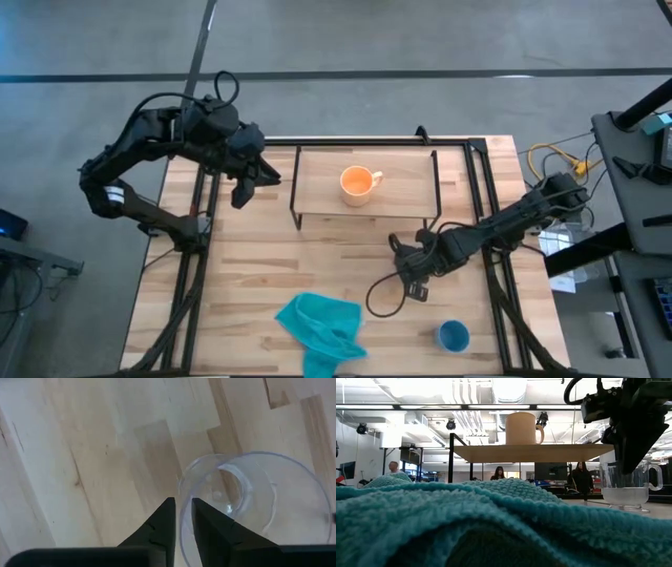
1. Can you tell how far the spot at pixel <291, 472> is from the camera?
approximately 16.6cm
2. What's the depth of the spot at pixel <294, 474> in this frame?
approximately 16.6cm
3. Compute the depth of the spot at pixel <38, 384> in camera coordinates.
approximately 16.3cm
